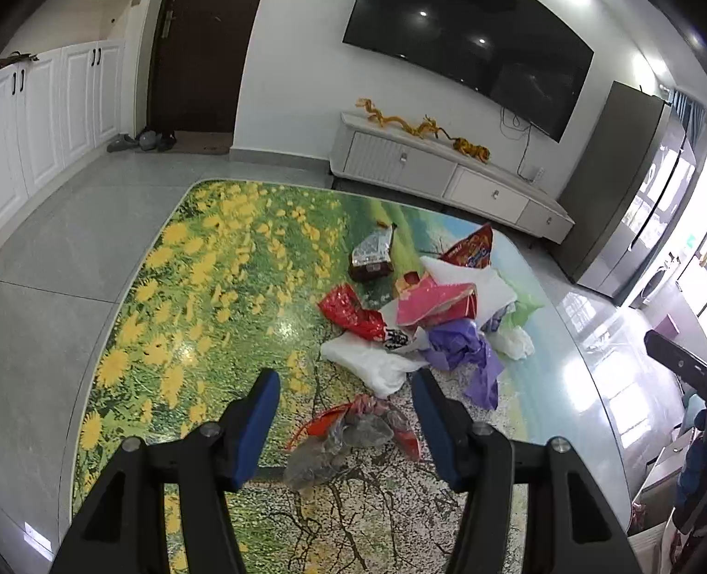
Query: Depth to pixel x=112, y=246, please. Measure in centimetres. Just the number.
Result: 81.0
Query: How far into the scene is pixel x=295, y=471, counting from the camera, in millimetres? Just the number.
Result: 151
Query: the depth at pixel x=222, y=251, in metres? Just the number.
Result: 0.275
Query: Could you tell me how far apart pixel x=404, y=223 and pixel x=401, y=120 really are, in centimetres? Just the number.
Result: 124.7
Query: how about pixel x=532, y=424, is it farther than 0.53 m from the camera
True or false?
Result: false
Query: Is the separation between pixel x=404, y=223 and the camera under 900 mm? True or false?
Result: true
